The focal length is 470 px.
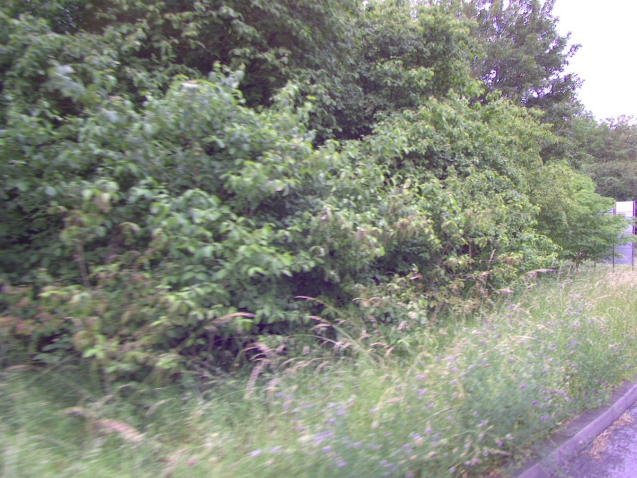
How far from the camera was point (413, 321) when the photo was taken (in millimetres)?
6825

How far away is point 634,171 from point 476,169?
50970mm

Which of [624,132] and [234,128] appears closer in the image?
[234,128]

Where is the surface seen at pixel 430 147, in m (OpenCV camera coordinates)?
(1.65, -1.29, 6.88)

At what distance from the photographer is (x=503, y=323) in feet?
21.2

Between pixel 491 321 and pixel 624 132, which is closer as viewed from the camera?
pixel 491 321

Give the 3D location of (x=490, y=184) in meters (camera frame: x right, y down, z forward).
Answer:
(2.69, -0.82, 7.32)

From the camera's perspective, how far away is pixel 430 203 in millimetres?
5711

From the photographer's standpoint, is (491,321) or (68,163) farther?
(491,321)

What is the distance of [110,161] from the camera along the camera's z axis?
13.3 feet

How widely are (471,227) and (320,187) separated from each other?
7.43ft

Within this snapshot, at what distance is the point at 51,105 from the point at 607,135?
208 ft

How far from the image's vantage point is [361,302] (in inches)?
192

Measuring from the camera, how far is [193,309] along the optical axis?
14.2 feet

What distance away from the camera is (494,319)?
7373 mm

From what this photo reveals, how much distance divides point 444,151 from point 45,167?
5217 millimetres

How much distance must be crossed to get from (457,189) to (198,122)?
3.82 meters

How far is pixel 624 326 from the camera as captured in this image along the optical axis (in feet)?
20.6

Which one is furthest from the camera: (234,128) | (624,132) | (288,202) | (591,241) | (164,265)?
(624,132)

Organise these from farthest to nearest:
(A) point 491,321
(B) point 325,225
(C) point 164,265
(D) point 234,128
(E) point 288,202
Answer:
(A) point 491,321 > (E) point 288,202 > (B) point 325,225 > (D) point 234,128 > (C) point 164,265

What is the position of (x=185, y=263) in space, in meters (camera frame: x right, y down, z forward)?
(-1.09, 0.19, 3.84)

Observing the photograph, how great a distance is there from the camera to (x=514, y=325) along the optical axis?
6.51m

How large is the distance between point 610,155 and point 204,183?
61969mm
